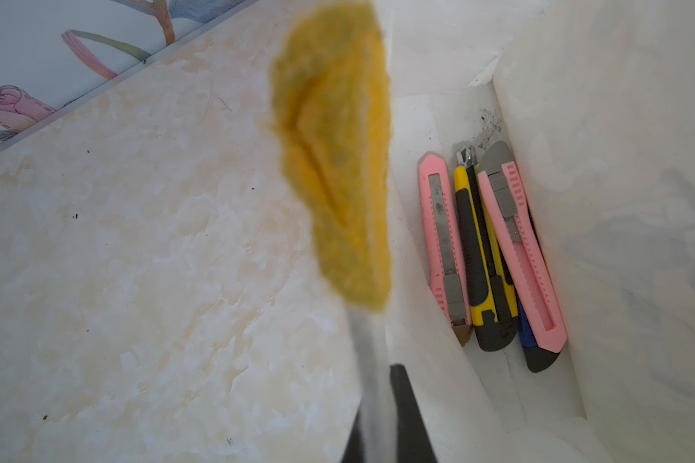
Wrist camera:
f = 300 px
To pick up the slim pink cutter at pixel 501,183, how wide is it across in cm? 2.9 cm, roughly.
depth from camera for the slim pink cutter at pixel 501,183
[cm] The camera is 24.9 cm from the slim pink cutter at pixel 501,183.
